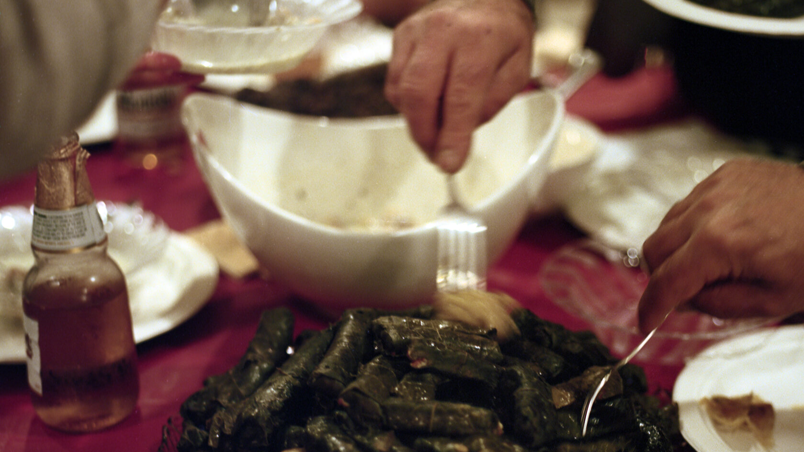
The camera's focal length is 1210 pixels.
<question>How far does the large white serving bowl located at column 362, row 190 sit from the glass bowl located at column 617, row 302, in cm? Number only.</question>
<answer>24.6</answer>
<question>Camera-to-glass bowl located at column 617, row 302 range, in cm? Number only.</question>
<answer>104.2</answer>
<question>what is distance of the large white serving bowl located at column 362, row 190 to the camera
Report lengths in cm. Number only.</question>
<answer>107.5</answer>
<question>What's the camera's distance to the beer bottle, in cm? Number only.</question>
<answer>81.4</answer>
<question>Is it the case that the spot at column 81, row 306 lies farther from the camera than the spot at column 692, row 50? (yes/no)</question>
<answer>No.</answer>
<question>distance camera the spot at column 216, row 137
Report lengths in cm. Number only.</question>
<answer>100.9</answer>
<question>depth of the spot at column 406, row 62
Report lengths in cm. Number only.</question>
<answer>95.7</answer>
